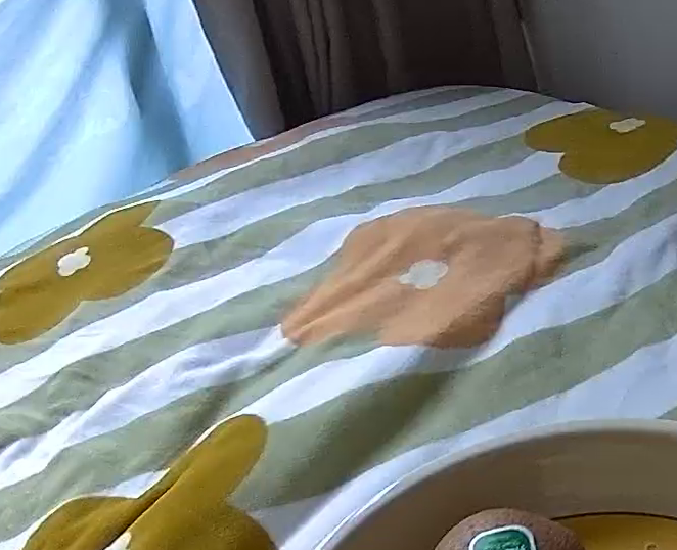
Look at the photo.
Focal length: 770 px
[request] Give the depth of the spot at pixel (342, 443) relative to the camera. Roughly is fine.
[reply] 56cm
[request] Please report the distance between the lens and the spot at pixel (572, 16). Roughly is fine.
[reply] 126cm
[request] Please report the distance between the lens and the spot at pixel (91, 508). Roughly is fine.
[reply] 58cm
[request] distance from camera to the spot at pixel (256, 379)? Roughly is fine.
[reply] 68cm
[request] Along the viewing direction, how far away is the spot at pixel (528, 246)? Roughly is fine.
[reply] 75cm
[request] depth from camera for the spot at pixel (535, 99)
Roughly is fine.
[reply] 118cm
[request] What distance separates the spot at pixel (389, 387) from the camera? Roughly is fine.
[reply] 60cm
